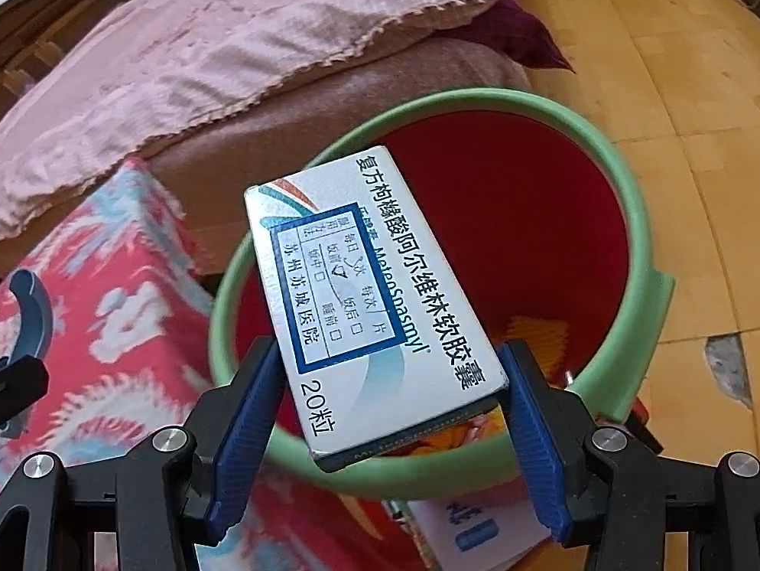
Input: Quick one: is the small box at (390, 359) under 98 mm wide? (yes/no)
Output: yes
